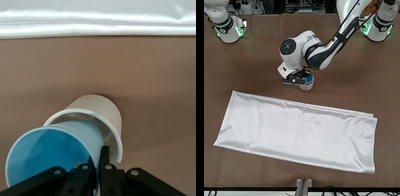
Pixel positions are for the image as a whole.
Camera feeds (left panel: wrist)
Which is nearer to us in this shot, point (124, 147) or the cup near (54, 157)? The cup near (54, 157), it seems.
For this image, is the camera closer to point (186, 188) or not, when compared with point (157, 178)? (Y/N) N
Need depth of point (91, 62) from the camera. Answer in m. Roughly is fine. It's 0.23 m away.
What's the camera's distance to point (177, 132) (m)? Roughly is fine. Somewhere near 0.23 m.
